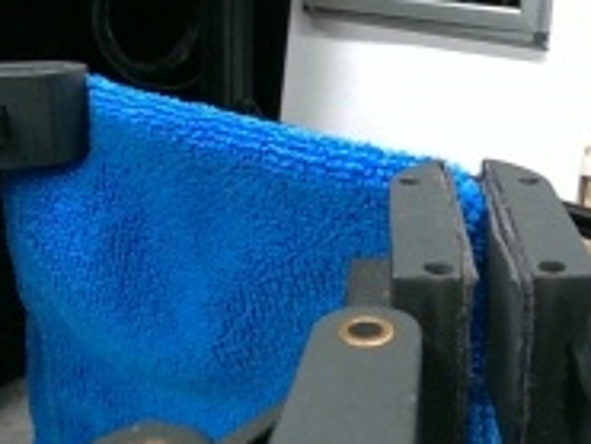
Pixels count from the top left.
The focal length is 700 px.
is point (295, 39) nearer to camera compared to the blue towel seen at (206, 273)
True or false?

False

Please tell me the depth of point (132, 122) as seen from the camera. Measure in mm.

Roughly 179 millimetres

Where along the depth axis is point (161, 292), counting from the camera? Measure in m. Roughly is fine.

Roughly 0.18 metres

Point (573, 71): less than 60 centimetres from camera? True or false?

False

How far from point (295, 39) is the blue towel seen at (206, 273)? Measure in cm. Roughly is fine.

Roughly 164 centimetres

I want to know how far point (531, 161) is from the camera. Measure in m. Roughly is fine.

Roughly 1.36 metres

